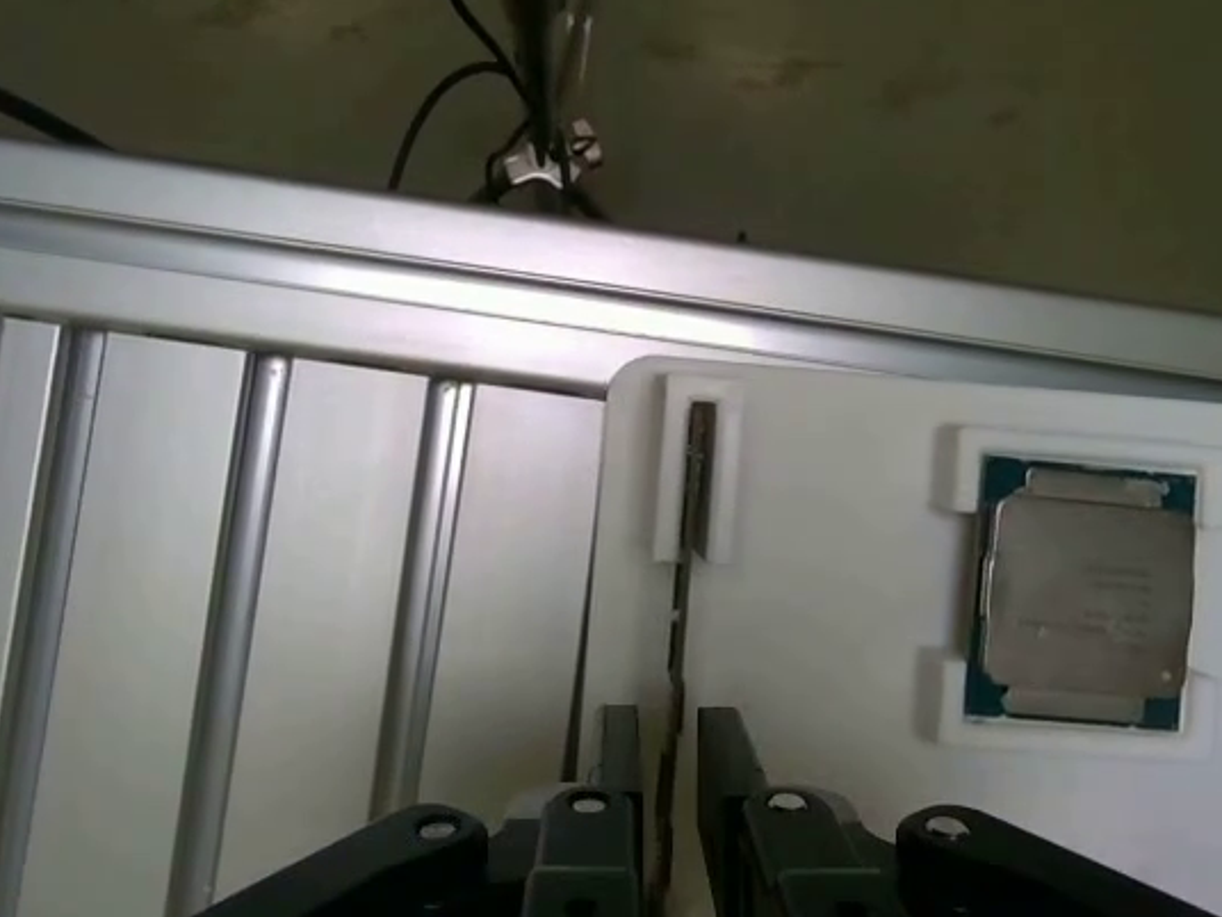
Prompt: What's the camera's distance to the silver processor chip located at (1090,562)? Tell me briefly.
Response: Along the camera's viewing axis, the silver processor chip located at (1090,562) is 17.9 cm out.

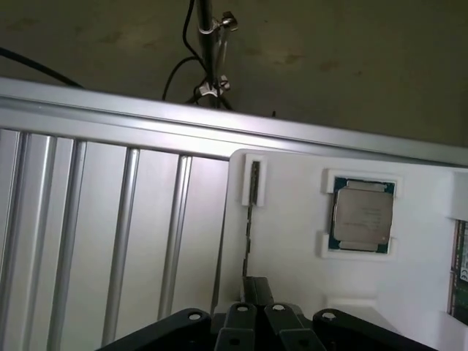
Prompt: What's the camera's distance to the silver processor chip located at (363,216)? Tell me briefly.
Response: Along the camera's viewing axis, the silver processor chip located at (363,216) is 20.7 cm out.

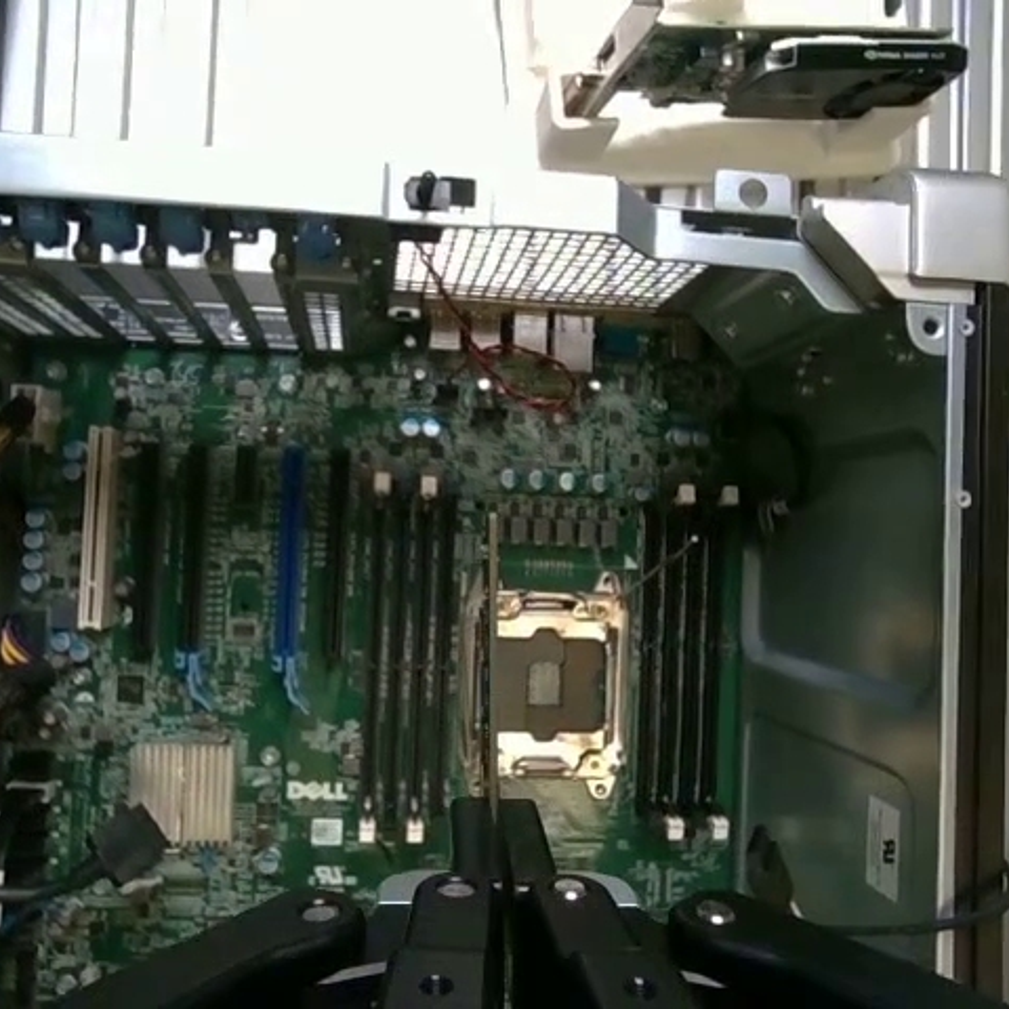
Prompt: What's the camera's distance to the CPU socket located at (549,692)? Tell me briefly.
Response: Along the camera's viewing axis, the CPU socket located at (549,692) is 37.4 cm out.

